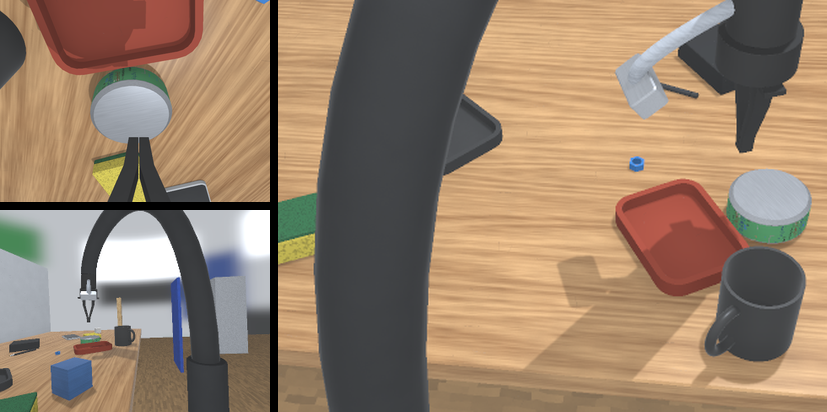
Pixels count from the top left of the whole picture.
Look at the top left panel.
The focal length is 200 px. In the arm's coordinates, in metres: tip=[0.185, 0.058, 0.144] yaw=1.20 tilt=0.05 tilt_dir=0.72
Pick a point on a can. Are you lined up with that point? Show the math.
Can: at (130, 105)
Where the gripper would land: (135, 88)
Error right in the picture ~ -0.004 m
Error up in the picture ~ -0.019 m
Picture right, in the arm's axes = (cos(yaw), sin(yaw)) = (cos(1.20), sin(1.20)) = (0.362, 0.932)
Picture up, in the arm's axes = (-sin(yaw), cos(yaw)) = (-0.932, 0.362)
Move = error right * picture right + error up * picture up = -0.004 * (0.362, 0.932) + (-0.019) * (-0.932, 0.362) = (0.016, -0.011) m
Target = tip + move = (0.185, 0.058) + (0.016, -0.011) = (0.201, 0.047) m
Length of the move = sqrt(0.016**2 + (-0.011)**2) = 0.019 m
Lined up (within 0.02 m)? 0.019 < 0.02, so yes
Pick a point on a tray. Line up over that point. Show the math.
Tray: at (117, 31)
Where the gripper would land: (135, 88)
Error right in the picture ~ -0.014 m
Error up in the picture ~ 0.043 m
Picture right, in the arm's axes = (cos(yaw), sin(yaw)) = (cos(1.20), sin(1.20)) = (0.362, 0.932)
Picture up, in the arm's axes = (-sin(yaw), cos(yaw)) = (-0.932, 0.362)
Move = error right * picture right + error up * picture up = -0.014 * (0.362, 0.932) + 0.043 * (-0.932, 0.362) = (-0.045, 0.003) m
Target = tip + move = (0.185, 0.058) + (-0.045, 0.003) = (0.140, 0.061) m
Length of the move = sqrt((-0.045)**2 + 0.003**2) = 0.045 m
Lined up to begin with (within 0.02 m)? 0.045 >= 0.02, so no
